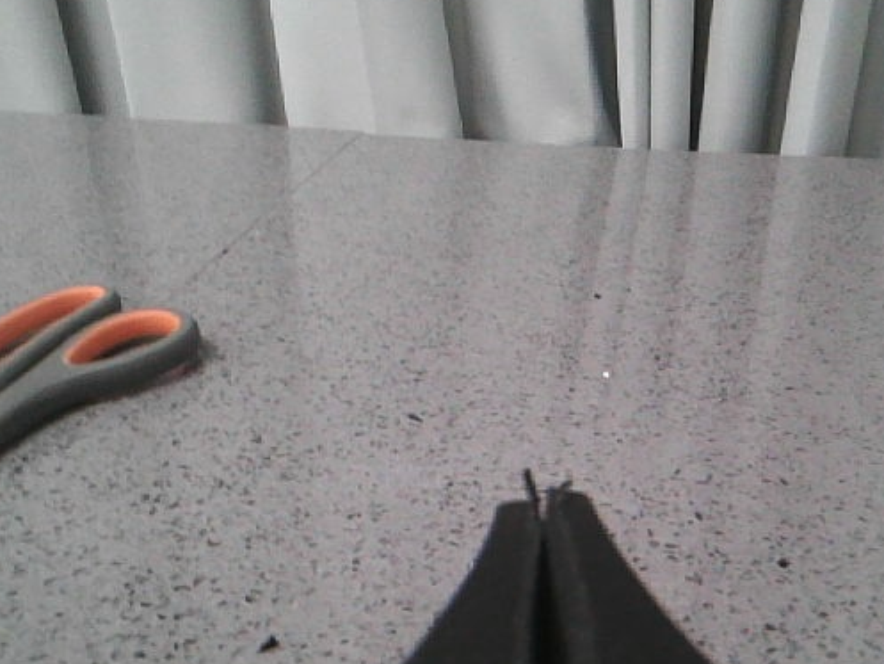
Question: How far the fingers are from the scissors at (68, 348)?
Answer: approx. 25.3 cm

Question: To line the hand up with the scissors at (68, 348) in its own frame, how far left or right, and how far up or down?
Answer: 16.4 cm left and 4.4 cm down

